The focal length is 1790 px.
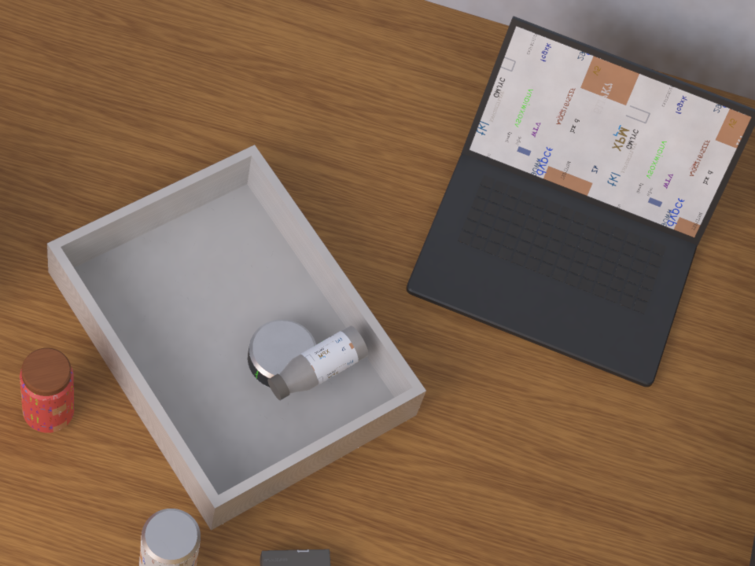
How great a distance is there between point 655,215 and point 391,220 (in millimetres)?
356

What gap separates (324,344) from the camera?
2184 mm

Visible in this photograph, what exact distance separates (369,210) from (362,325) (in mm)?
208

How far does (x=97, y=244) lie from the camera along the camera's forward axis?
2.254 meters

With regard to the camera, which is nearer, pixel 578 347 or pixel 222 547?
pixel 222 547

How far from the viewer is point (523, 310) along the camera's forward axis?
2.323m

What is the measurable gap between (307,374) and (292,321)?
0.329 feet

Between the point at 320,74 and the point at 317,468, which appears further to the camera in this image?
the point at 320,74

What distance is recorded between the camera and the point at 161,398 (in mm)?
2204

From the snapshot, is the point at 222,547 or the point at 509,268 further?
the point at 509,268

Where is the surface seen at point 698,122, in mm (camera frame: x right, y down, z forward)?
(417, -209, 2320)

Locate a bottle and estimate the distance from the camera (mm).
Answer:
(319, 363), 2171 mm

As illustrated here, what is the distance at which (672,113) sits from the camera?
7.621ft

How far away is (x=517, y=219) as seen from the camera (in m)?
2.385

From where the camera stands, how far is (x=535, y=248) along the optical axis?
2.368 metres

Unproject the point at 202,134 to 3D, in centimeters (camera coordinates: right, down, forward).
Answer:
(-23.4, -19.8, 239.2)

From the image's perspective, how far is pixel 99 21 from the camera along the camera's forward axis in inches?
96.55
